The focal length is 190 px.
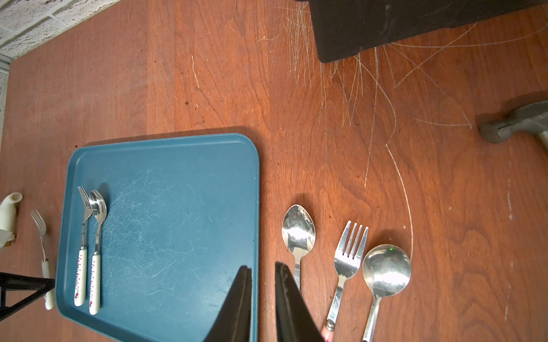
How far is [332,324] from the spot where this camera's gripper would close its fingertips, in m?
0.14

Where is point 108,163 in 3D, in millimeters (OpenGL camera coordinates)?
(-267, 8, -324)

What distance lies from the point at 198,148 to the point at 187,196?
2.47 inches

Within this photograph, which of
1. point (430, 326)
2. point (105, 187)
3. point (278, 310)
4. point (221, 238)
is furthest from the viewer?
point (105, 187)

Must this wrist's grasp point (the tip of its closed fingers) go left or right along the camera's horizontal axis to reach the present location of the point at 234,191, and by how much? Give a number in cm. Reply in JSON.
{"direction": "left", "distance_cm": 4.0}

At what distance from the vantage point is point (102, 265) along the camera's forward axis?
0.31 meters

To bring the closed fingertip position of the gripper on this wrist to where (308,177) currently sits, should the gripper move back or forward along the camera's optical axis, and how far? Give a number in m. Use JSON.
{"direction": "forward", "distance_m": 0.115}

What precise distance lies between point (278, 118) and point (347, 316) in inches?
8.06

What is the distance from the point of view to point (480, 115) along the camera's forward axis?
16.4 cm

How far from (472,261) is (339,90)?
18.1cm

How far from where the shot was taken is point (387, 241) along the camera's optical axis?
0.589ft

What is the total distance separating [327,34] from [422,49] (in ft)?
0.32

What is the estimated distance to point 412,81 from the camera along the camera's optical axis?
184 mm

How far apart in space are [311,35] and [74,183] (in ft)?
1.50

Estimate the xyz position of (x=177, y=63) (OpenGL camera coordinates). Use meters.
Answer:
(-0.137, 0.151, -0.295)

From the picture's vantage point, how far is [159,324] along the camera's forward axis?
25.8 centimetres

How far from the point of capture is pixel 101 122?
34.4 centimetres

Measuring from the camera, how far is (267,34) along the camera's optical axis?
0.24 meters

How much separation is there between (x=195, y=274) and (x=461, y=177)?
296mm

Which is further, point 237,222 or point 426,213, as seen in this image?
point 237,222

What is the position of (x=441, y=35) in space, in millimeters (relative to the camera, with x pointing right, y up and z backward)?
(164, 117, -179)

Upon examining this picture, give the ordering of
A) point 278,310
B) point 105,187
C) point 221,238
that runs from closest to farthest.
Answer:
point 278,310 → point 221,238 → point 105,187

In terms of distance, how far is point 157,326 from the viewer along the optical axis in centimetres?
26.0

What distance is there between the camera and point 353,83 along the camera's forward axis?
0.663 feet

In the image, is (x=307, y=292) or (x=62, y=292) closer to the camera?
(x=307, y=292)

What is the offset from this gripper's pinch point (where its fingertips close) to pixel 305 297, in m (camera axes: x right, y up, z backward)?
(0.040, -0.076, -0.105)

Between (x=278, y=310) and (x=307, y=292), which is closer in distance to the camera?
(x=278, y=310)
